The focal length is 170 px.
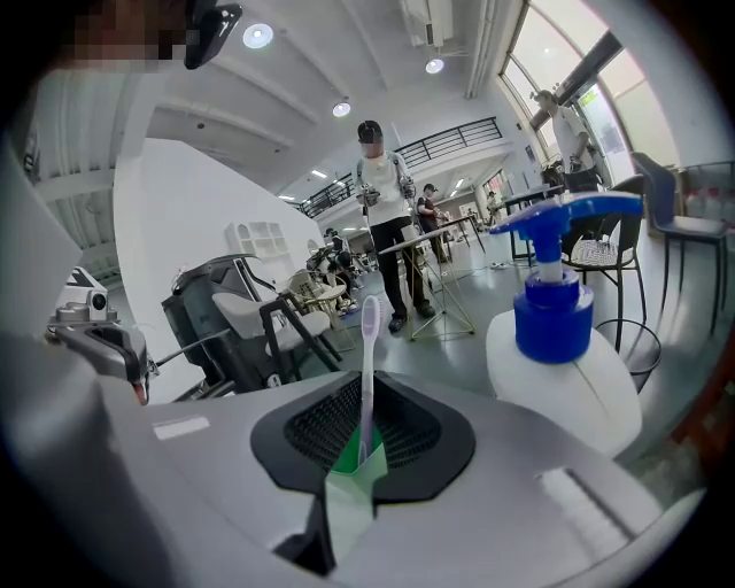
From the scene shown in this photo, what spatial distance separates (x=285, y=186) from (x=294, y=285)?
6813 millimetres

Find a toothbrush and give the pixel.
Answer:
(368, 350)

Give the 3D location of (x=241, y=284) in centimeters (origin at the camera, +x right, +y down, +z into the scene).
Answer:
(-92.9, -2.1, 109.3)

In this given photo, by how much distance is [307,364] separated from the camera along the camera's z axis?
131.2 centimetres

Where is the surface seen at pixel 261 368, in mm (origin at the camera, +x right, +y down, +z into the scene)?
(-751, 562, 1024)

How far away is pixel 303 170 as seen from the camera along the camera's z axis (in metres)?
5.72

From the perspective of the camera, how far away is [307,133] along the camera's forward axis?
185.87 inches

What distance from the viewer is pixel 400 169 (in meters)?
1.25

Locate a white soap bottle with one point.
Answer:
(563, 373)

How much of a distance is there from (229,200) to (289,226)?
137.4 cm

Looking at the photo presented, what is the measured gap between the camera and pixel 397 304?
61.11 inches

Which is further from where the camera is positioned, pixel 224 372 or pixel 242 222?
pixel 242 222

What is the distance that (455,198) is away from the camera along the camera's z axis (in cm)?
637.2

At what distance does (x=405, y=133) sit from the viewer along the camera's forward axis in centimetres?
471.7

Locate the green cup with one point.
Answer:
[345,455]

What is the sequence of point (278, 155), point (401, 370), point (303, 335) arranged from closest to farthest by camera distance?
point (303, 335)
point (401, 370)
point (278, 155)

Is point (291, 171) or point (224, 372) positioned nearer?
point (224, 372)

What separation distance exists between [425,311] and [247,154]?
7444mm

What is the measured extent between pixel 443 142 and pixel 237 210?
5927 mm

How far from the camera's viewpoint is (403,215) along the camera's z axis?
4.513 ft
